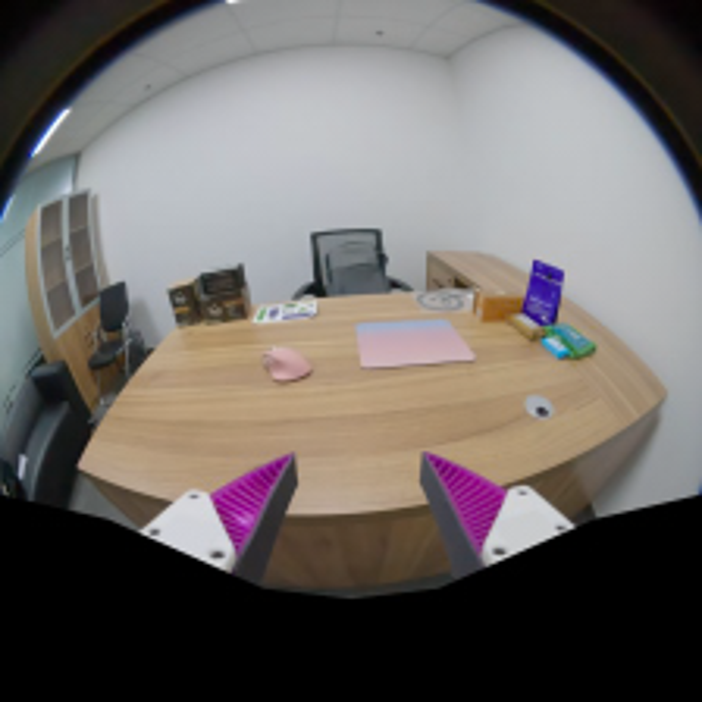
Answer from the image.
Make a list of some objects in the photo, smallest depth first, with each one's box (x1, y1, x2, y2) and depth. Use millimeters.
1. pink computer mouse: [263, 348, 313, 382]; 558 mm
2. pink and blue mousepad: [357, 320, 476, 367]; 643 mm
3. purple box: [523, 260, 564, 326]; 657 mm
4. orange box: [473, 295, 523, 323]; 711 mm
5. white colorful booklet: [254, 301, 317, 323]; 862 mm
6. black mesh office chair: [291, 229, 411, 298]; 1448 mm

